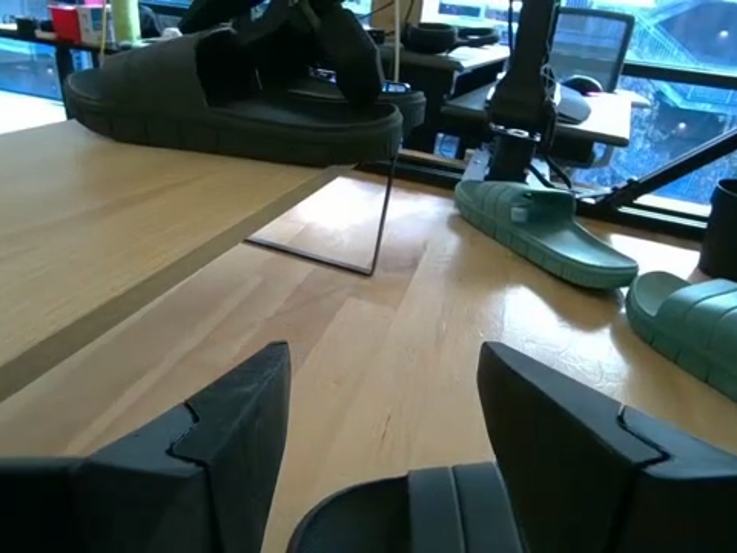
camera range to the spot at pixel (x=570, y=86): 54.4 inches
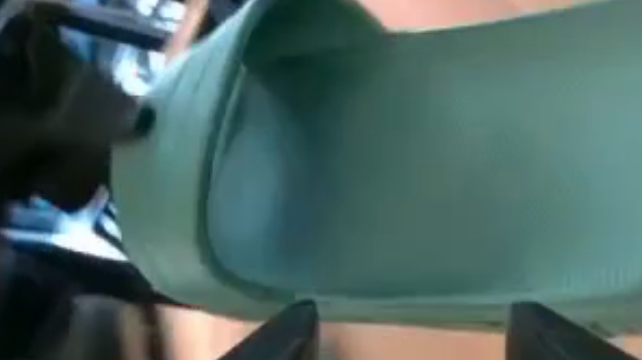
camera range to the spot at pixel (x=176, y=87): 9.0 inches
